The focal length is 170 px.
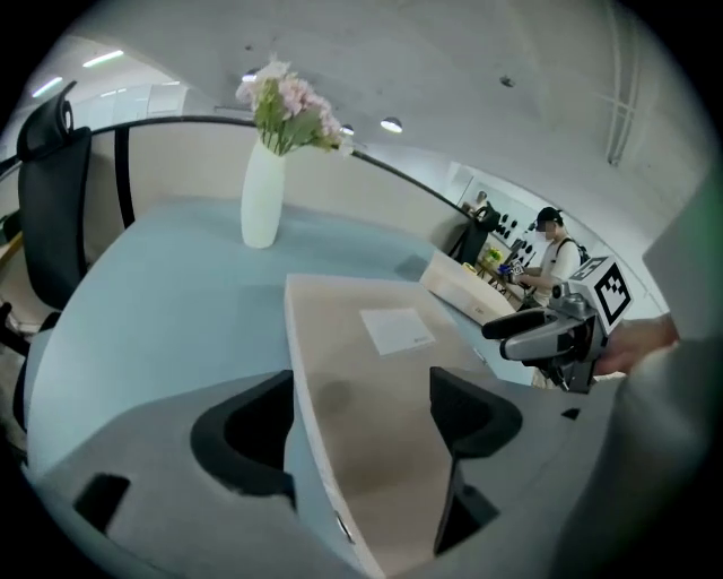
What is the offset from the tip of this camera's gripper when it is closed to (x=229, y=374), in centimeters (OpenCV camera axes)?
(-13.8, 3.4, 2.4)

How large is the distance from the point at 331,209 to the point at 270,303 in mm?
534

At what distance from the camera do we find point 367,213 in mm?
722

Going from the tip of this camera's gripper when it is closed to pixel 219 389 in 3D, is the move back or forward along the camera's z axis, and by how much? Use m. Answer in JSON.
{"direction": "back", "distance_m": 0.044}

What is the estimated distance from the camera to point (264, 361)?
0.161m

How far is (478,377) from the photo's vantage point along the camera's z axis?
0.080 meters

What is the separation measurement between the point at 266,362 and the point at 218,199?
1.861ft

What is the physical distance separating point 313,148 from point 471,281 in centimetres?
66.1

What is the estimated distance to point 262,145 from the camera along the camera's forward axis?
0.643ft

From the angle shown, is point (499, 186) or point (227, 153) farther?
point (499, 186)

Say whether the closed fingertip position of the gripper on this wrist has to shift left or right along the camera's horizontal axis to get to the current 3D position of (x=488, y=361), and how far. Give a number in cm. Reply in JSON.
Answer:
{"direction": "right", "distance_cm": 27.6}

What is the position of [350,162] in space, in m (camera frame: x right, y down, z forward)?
(-0.035, -0.453, 0.535)

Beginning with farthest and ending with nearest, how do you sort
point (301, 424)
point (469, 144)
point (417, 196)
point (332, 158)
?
point (469, 144)
point (417, 196)
point (332, 158)
point (301, 424)

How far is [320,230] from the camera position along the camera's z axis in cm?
48.1

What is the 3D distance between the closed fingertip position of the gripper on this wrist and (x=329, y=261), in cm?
28.7

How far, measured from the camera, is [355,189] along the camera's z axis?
0.619m

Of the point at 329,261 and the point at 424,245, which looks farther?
the point at 424,245

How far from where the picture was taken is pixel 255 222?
0.858ft

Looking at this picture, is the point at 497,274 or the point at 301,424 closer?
the point at 301,424

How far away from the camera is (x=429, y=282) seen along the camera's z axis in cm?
42.1

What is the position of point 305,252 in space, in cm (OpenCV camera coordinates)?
(-12.0, -7.5, 35.8)

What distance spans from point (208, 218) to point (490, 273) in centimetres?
178.0

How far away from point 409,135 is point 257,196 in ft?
19.381

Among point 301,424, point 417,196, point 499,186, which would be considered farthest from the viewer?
point 499,186

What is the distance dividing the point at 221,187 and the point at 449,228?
4.058 ft

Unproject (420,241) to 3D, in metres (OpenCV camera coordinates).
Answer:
(0.329, -0.249, 0.879)

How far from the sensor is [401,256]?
0.561 metres
